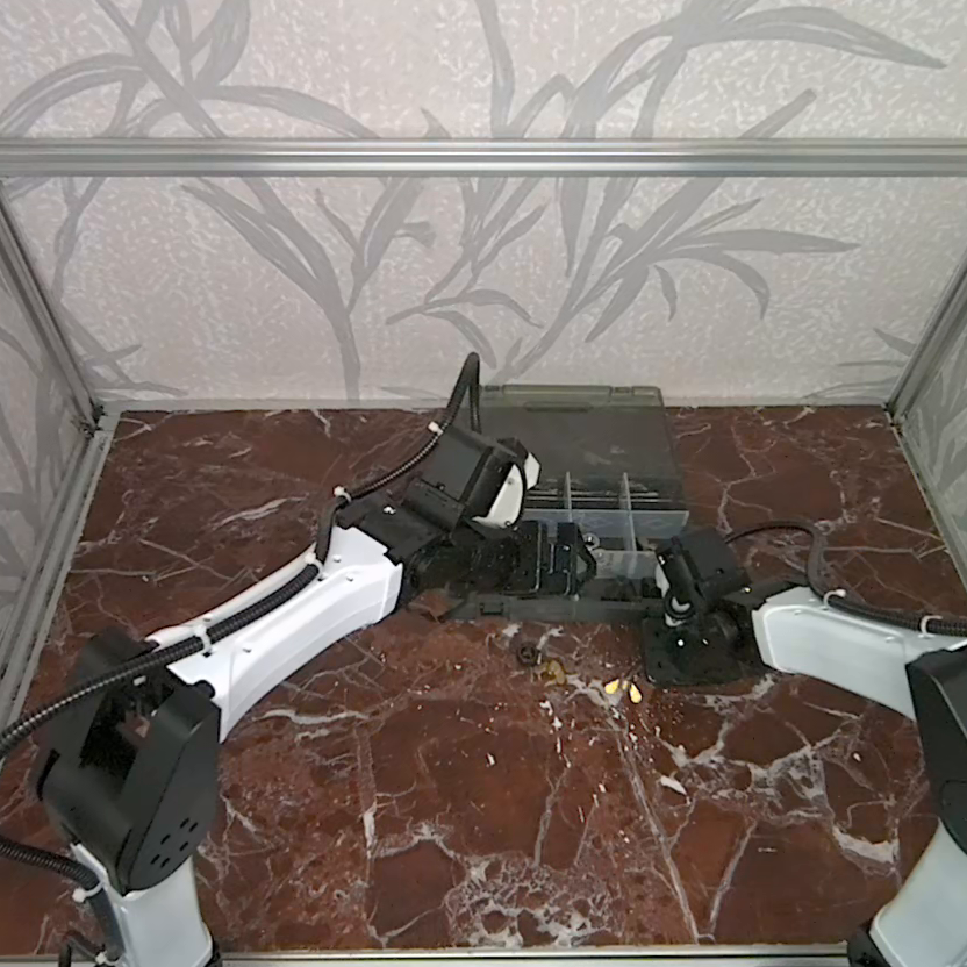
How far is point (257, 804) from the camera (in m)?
0.878
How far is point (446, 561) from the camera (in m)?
0.657
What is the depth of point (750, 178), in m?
1.023
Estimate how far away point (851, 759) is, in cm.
91.3
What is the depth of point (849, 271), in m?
1.118
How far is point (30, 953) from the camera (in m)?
0.791
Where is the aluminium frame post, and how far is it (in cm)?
(955, 302), 111.6 cm
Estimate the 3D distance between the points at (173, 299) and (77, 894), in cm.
80.9
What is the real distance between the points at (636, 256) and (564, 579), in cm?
53.2
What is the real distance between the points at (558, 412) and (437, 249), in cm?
30.4
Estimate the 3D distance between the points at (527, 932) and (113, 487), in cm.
76.2
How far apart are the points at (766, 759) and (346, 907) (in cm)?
45.9
